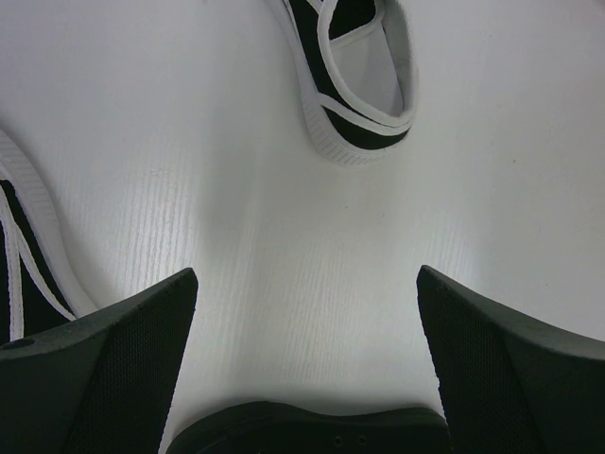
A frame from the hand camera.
Need depth of the point at (385, 224) from the camera. [cm] No need to be exact.

32 cm

distance camera the point at (341, 184)
[cm] No need to be exact.

31 cm

Which is closer to where the photo was taken from, the point at (509, 179) or the point at (332, 159)?

the point at (332, 159)

Determine whether the point at (398, 21) or the point at (560, 286) is closer to the camera.

the point at (398, 21)

please estimate depth for the point at (411, 427)
[cm] No need to be exact.

31 cm

